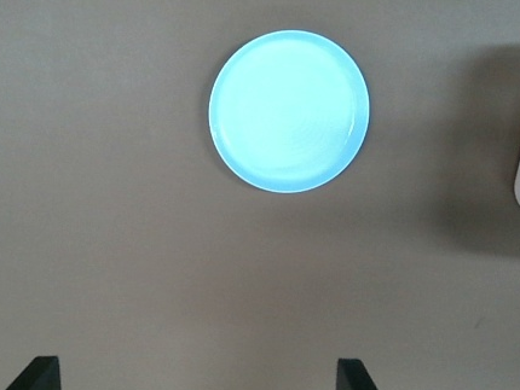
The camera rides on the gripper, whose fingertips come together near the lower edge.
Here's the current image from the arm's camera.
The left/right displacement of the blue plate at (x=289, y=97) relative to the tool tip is 8 centimetres right.
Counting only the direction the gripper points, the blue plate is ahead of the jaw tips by 41 centimetres.
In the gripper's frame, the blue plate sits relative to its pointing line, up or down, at 16 centimetres up.
